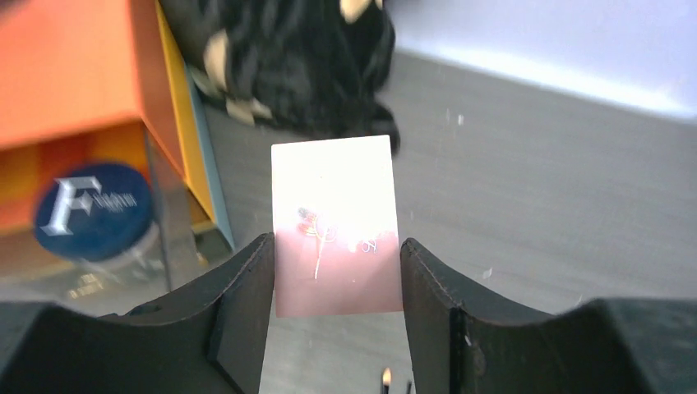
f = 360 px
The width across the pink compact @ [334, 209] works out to 50 millimeters.
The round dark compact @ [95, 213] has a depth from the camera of 201 millimeters.
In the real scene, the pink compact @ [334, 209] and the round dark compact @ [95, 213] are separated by 150 millimeters, point to point.
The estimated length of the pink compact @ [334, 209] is 71 millimeters.
